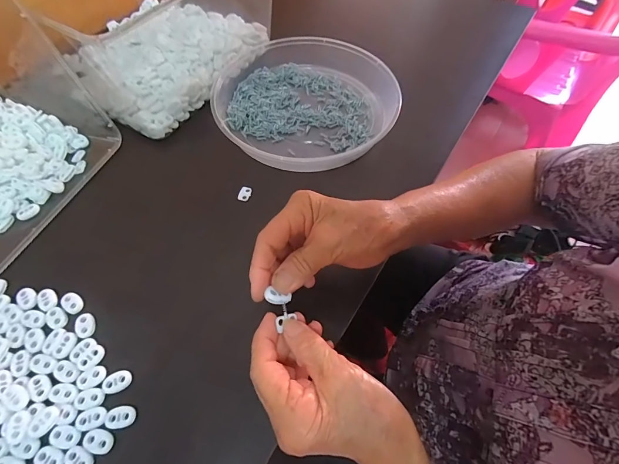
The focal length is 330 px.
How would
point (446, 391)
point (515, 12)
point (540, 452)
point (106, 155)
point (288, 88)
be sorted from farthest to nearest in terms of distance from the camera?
point (515, 12)
point (288, 88)
point (106, 155)
point (446, 391)
point (540, 452)

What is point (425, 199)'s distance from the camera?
10.86 inches

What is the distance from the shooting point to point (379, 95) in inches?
18.41

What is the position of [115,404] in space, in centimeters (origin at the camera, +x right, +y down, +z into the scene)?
(-15.7, 14.0, 27.0)

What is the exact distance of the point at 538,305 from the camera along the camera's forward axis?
0.834ft

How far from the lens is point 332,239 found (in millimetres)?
242

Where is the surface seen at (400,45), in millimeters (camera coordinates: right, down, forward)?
(167, -344, 614)

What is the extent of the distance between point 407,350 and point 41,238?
43.1 cm

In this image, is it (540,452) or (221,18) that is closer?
(540,452)

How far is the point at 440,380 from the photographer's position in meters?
0.321

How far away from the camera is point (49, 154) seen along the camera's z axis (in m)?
0.395

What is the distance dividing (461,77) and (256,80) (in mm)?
319

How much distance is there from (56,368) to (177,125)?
30.3 centimetres

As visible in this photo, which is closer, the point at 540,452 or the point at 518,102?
the point at 540,452

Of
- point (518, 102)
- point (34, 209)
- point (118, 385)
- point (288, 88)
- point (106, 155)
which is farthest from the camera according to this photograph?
point (518, 102)

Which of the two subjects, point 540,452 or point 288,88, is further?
point 288,88

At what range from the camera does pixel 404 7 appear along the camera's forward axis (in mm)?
634

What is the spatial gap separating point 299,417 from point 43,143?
0.432m

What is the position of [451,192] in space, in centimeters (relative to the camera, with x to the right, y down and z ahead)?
(12.4, -3.5, 29.0)

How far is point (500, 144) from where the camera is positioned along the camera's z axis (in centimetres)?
152.0

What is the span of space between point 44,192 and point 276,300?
30.7cm

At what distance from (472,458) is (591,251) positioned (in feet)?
0.631

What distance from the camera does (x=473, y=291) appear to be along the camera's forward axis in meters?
0.379
